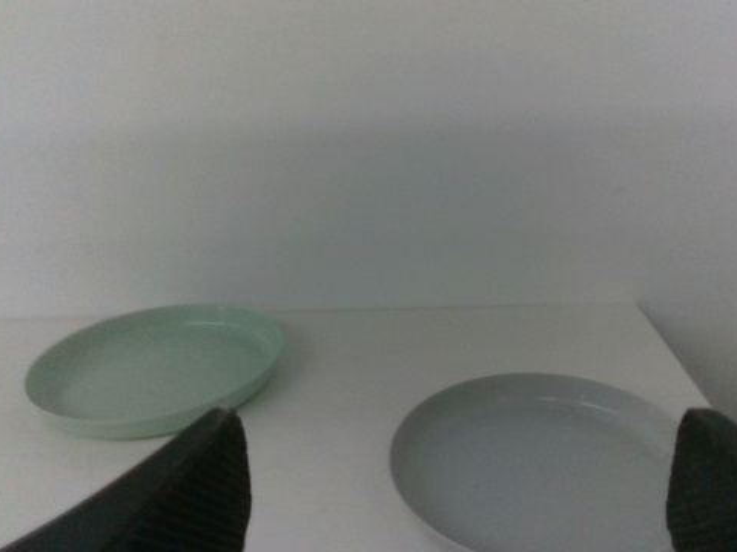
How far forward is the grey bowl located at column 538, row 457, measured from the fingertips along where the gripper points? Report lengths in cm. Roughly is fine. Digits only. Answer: 27
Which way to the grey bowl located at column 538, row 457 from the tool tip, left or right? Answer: right
